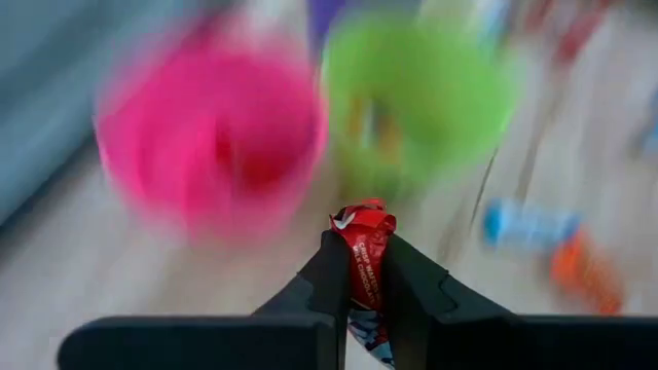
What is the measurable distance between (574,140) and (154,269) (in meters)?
0.456

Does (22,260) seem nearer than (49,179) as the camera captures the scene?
Yes

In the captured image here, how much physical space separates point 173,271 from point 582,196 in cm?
41.2

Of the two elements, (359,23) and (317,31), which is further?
(317,31)

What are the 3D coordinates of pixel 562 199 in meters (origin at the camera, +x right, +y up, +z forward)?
(0.243, -0.012, 0.347)

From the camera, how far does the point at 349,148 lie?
0.838 feet

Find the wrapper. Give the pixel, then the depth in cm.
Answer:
(362,220), 9.8 cm

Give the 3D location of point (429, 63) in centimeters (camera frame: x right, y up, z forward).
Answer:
(9.1, 11.7, 31.2)

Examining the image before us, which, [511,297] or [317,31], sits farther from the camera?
[317,31]

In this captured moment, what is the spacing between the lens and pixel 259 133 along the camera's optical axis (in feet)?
1.061

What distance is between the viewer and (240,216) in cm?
19.4

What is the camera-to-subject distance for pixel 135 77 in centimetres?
22.9

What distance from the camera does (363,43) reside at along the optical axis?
288 millimetres

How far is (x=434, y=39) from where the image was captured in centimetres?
29.2

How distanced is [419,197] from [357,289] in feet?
0.844

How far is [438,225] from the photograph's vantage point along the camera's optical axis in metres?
0.323

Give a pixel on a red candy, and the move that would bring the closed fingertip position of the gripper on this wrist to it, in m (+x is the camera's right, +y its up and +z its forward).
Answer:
(362, 247), offset (-0.002, 0.003, -0.019)

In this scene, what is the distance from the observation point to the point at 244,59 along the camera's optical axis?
26.0 centimetres

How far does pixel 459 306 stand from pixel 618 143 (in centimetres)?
44.9
